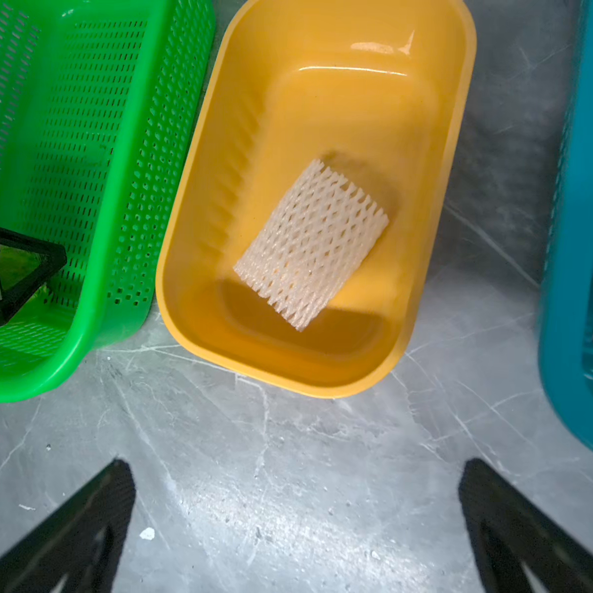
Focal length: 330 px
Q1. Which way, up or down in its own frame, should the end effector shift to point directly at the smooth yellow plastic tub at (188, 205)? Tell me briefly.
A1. It's up in the gripper's frame.

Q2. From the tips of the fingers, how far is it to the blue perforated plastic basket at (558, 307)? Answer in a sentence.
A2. The distance from the fingertips to the blue perforated plastic basket at (558, 307) is 116 millimetres.

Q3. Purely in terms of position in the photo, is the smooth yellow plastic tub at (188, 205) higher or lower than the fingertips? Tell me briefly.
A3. In the photo, the smooth yellow plastic tub at (188, 205) appears higher than the fingertips.

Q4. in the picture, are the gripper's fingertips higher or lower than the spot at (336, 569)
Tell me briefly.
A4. In the picture, the gripper's fingertips appear higher than the spot at (336, 569).

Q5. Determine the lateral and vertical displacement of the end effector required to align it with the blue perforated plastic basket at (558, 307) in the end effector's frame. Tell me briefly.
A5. Move 102 millimetres to the right and 25 millimetres up.

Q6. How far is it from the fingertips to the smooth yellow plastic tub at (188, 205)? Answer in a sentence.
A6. The gap between the jaw tips and the smooth yellow plastic tub at (188, 205) is about 178 millimetres.

